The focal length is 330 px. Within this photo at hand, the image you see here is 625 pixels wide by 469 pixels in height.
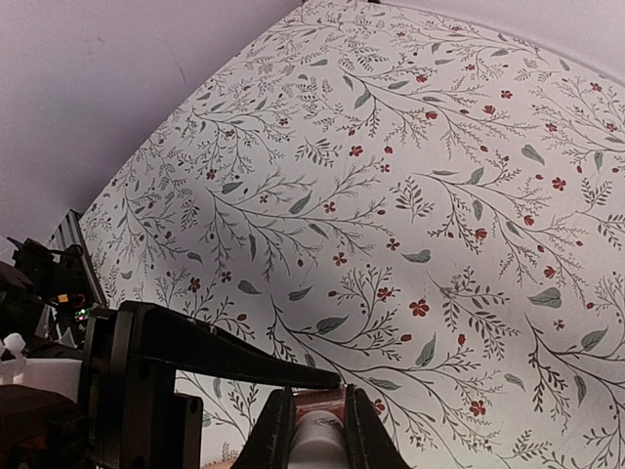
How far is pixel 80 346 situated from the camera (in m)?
0.397

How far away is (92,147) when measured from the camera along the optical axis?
1.805 ft

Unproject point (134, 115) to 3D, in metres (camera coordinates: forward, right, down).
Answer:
(0.583, -0.366, -0.239)

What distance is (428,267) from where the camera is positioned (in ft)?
0.973

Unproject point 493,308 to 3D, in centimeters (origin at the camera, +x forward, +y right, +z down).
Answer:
(25.9, 15.8, 6.6)

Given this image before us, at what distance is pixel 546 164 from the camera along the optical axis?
0.294 metres

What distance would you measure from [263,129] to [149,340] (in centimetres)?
39.7

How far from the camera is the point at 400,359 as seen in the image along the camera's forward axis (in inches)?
10.59

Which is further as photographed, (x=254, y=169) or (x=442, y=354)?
(x=254, y=169)

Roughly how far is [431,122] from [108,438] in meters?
0.408

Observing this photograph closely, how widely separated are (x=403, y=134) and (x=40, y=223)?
0.712 metres

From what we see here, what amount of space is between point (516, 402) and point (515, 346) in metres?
0.049

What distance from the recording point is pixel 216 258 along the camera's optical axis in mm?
384

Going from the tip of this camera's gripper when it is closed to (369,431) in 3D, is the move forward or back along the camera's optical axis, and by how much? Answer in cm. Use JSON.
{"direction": "back", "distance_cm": 2.7}

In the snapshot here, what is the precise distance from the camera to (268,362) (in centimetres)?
11.4

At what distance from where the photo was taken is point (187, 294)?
0.376 meters

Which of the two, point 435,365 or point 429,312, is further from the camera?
point 429,312

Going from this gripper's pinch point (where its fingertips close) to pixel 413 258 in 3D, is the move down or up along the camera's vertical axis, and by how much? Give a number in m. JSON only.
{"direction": "up", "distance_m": 0.028}

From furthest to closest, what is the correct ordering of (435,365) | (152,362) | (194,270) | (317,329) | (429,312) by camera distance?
(194,270) → (317,329) → (429,312) → (435,365) → (152,362)

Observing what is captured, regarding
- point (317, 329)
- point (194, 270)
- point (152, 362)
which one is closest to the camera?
point (152, 362)

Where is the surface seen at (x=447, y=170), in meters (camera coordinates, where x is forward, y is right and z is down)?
(0.333, 0.143, -0.067)

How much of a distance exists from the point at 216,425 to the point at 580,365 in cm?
35.1

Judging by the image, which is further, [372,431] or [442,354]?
[442,354]

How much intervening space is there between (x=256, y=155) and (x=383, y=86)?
199mm

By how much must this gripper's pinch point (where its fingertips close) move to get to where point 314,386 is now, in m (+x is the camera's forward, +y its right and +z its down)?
(0.020, -0.001, 0.004)

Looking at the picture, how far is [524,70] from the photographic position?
1.163ft

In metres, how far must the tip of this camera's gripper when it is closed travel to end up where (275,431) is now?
0.027
